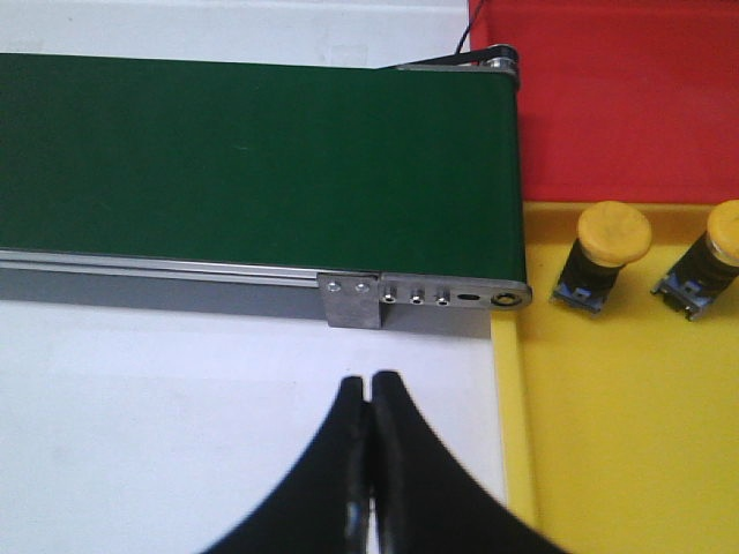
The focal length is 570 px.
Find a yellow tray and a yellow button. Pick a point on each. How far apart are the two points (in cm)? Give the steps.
Yellow tray: pixel (619, 401), depth: about 33.1 cm
Yellow button: pixel (614, 231), depth: about 30.0 cm
Difference in the image plane: about 9.8 cm
Depth difference = 33.1 - 30.0 = 3.1 cm
Distance = sqrt(difference in the image plane^2 + depth difference^2) = sqrt(9.8^2 + 3.1^2) = 10.3 cm
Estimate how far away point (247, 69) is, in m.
0.37
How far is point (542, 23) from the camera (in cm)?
48.5
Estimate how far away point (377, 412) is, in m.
0.10
